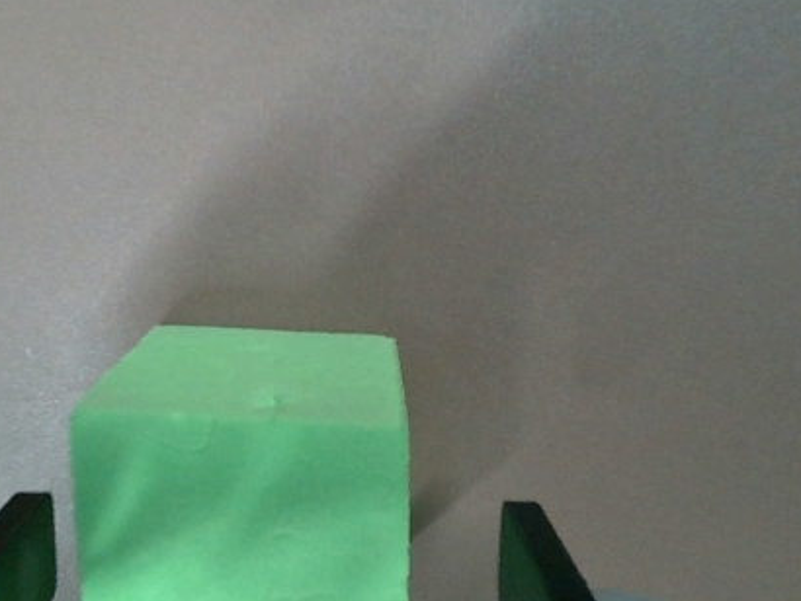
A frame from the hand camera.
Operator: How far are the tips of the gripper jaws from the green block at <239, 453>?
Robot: About 4.3 centimetres.
